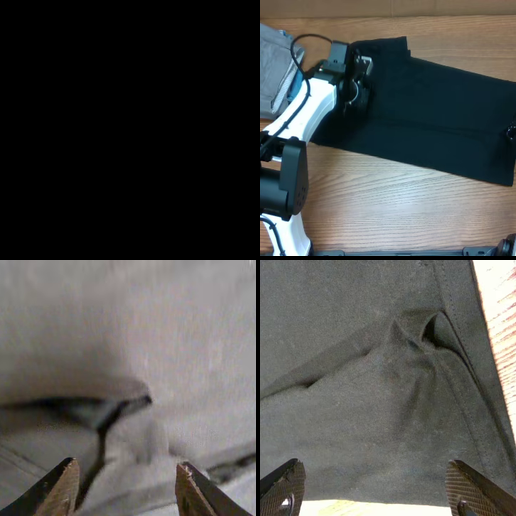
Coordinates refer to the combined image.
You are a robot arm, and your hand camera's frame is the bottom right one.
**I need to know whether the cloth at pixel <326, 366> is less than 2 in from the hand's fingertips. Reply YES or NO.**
NO.

